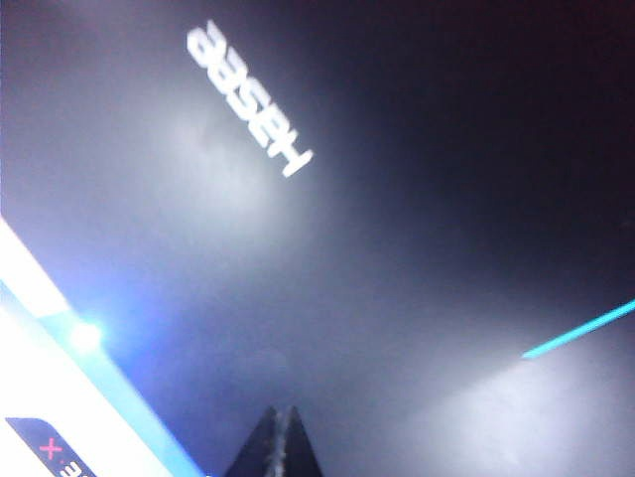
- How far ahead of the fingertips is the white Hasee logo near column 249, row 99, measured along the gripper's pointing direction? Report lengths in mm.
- approximately 143 millimetres
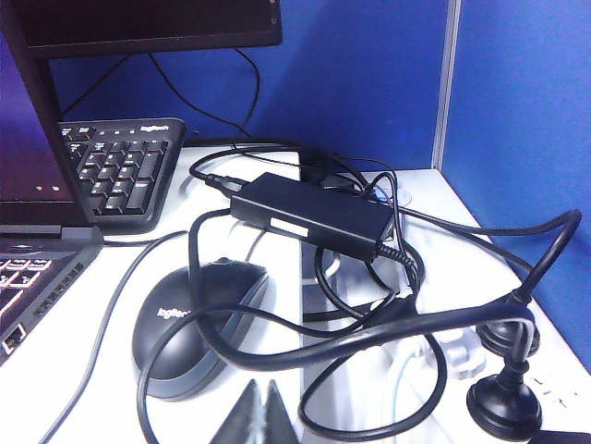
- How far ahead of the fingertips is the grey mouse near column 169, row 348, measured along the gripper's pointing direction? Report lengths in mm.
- approximately 82 millimetres
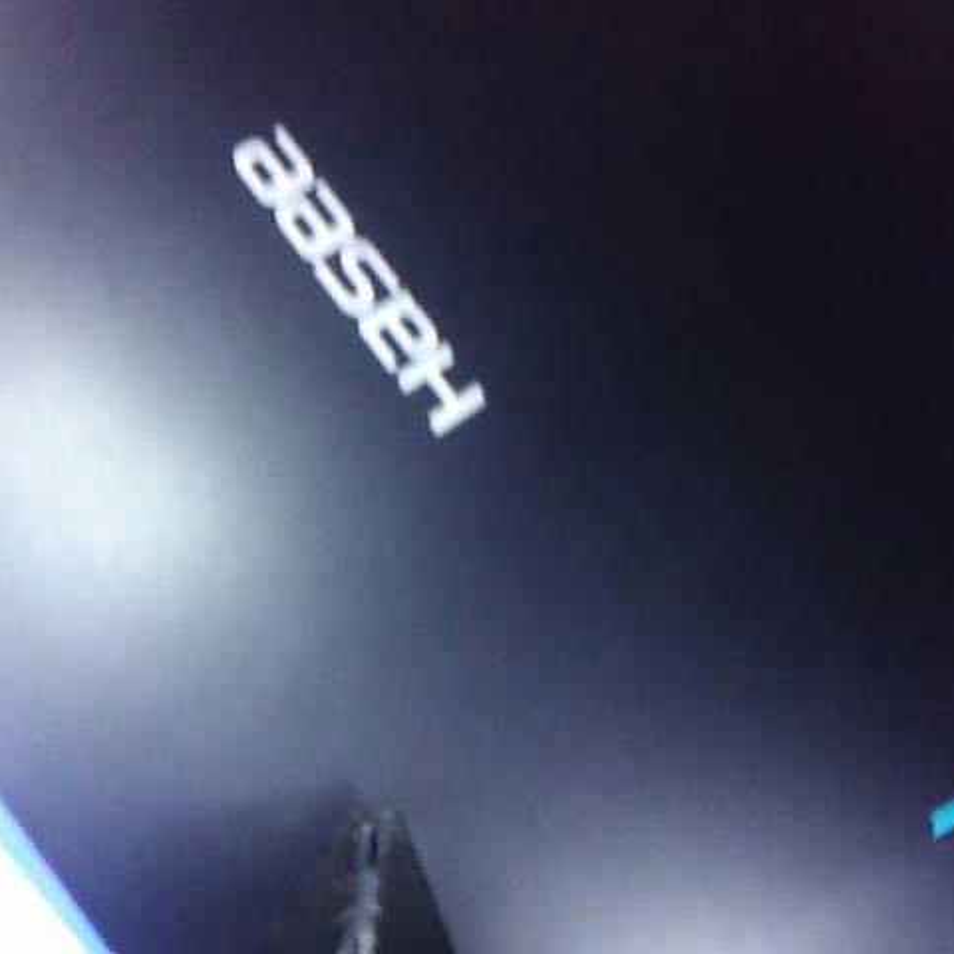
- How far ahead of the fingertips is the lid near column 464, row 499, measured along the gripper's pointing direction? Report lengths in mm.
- approximately 42 millimetres
